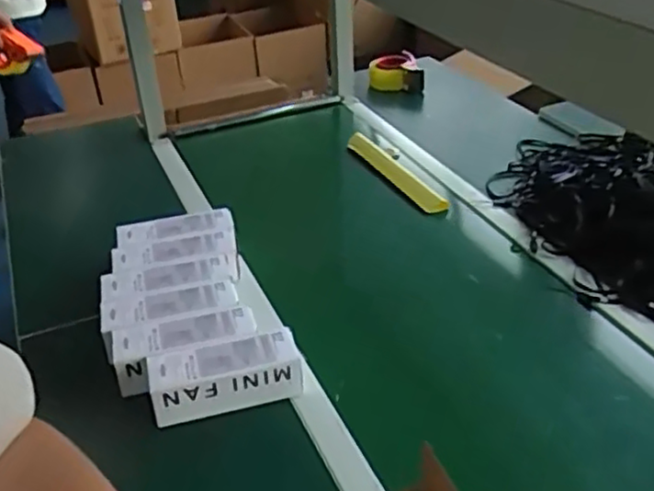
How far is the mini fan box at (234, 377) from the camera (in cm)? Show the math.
Endpoints: (149, 394), (300, 360)
Physical size ≈ 18.8 cm
Size in pixels = √((300 - 149)² + (394 - 360)²) = 155 px
Focal length ≈ 690 px
Distance = focal length × physical size / size in pixels = 690 × 18.8 / 155 = 83.7 cm
